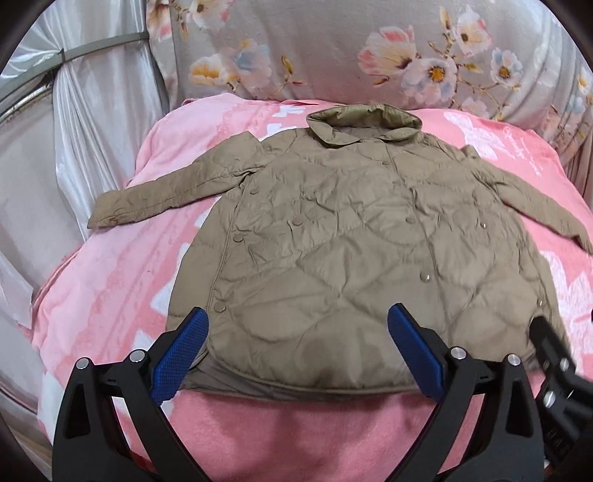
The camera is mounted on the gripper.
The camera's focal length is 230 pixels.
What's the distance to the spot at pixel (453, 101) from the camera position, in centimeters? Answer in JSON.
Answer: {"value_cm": 55.8}
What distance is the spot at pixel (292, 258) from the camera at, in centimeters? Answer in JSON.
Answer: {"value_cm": 25.6}
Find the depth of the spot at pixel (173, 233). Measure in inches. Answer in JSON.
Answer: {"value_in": 13.4}
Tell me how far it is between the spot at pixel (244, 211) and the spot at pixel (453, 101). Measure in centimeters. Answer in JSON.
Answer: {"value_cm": 82.5}
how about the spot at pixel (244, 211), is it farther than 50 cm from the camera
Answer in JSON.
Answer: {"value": false}
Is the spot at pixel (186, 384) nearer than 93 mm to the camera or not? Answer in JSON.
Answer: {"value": false}
